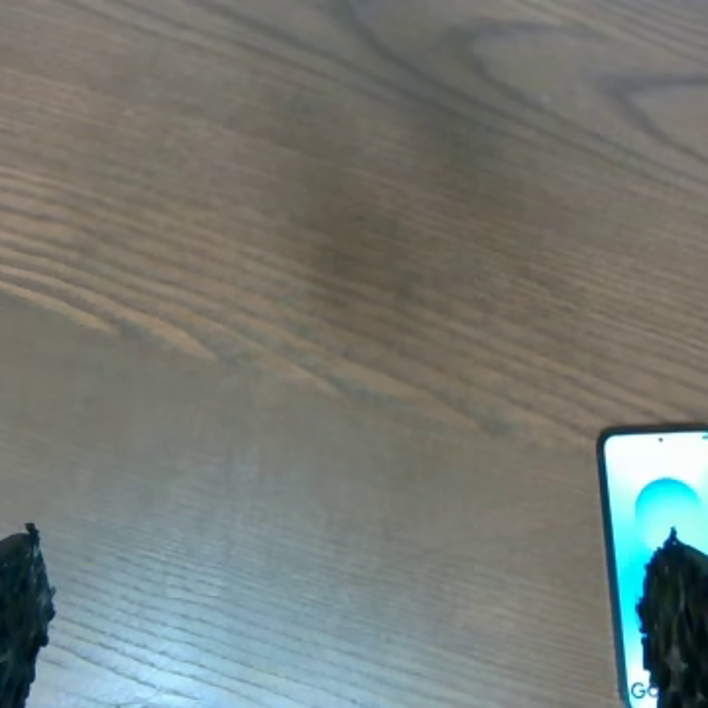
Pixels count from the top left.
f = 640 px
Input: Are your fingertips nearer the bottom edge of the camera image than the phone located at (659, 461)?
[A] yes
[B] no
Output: [A]
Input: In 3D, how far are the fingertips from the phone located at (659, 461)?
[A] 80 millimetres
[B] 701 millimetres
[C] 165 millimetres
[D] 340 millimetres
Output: [D]
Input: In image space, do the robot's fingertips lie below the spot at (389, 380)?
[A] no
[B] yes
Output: [B]
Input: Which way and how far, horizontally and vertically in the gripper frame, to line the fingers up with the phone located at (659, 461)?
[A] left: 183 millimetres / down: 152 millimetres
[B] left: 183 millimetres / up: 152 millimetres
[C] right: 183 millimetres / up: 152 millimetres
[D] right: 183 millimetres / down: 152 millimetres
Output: [D]
